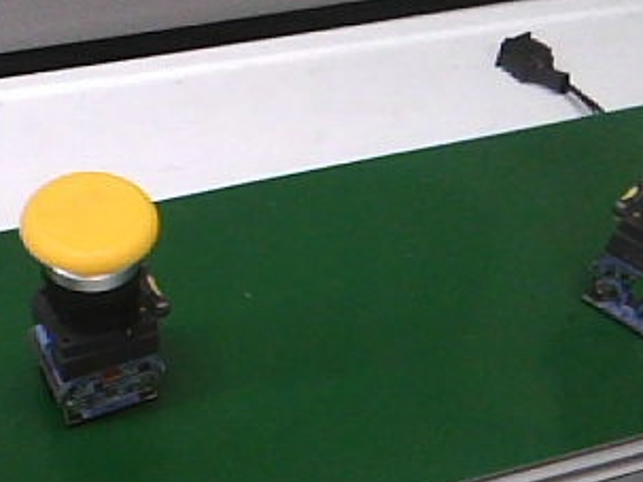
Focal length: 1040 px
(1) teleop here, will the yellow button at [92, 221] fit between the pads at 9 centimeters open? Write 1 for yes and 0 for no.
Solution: 1
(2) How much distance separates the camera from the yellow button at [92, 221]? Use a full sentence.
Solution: From the lens, the yellow button at [92, 221] is about 274 millimeters away.
